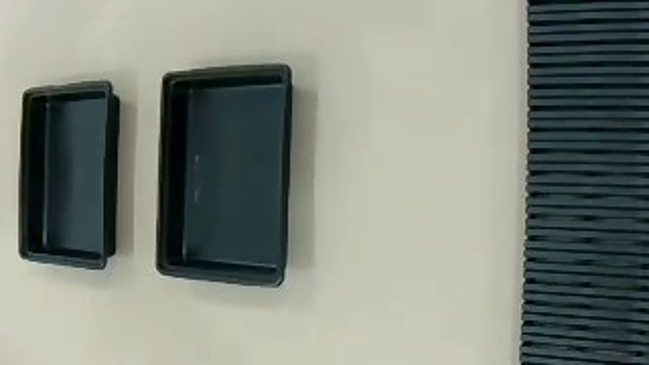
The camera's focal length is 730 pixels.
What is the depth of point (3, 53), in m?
0.808
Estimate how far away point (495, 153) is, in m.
0.551
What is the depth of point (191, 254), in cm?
68.6
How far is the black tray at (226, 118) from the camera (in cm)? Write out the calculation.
Actual span ≈ 18.9 cm
Edge pixels: (221, 279), (227, 67)
Span in the image = √((227 - 221)² + (279 - 67)²) = 212 px
Distance = focal length · actual span / span in the image = 730 · 18.9 / 212 = 65.1 cm
